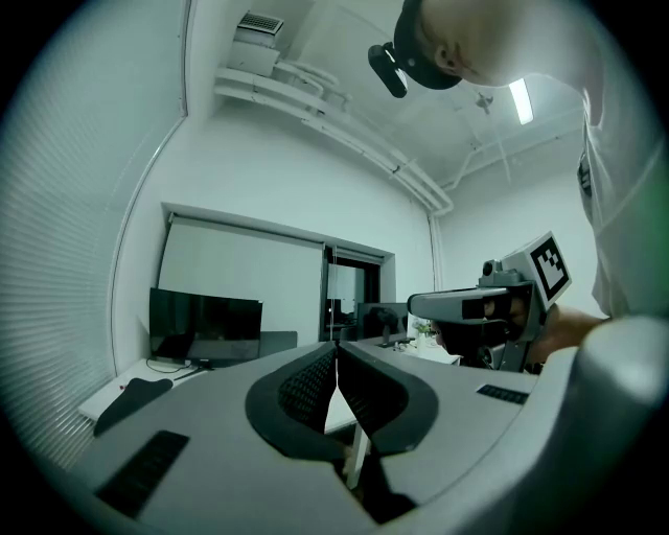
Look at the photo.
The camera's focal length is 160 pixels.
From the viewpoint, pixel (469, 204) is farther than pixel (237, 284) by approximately 1.1 meters.
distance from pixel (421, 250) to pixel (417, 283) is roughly 0.6 meters
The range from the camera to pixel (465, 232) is 2.3 meters.
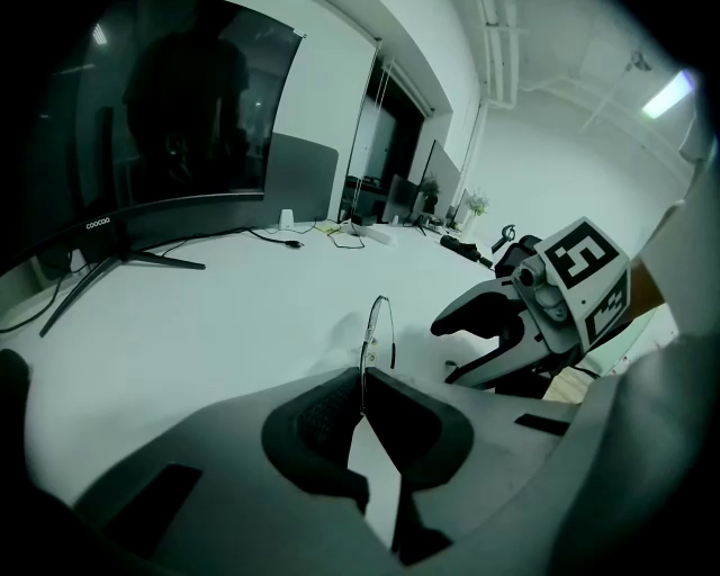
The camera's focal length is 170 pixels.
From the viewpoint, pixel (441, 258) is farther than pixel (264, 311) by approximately 0.4 meters.
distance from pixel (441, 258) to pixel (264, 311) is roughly 0.6 meters
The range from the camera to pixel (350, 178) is 1.0 meters.
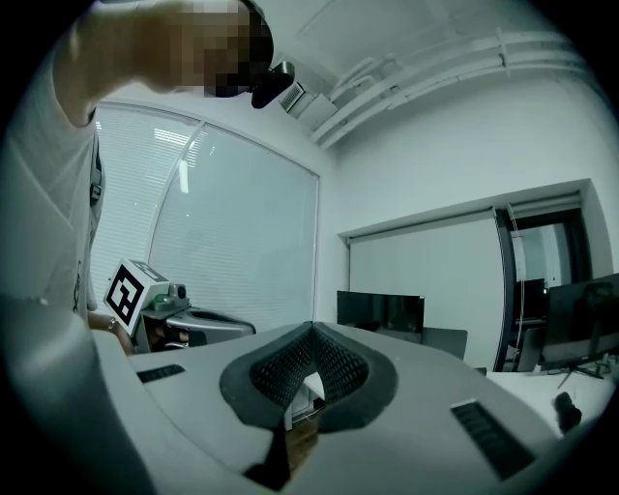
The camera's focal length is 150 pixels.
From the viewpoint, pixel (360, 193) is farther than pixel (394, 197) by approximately 0.3 meters.
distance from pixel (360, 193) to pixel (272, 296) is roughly 1.3 meters
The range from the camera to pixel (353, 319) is 1.0 meters.
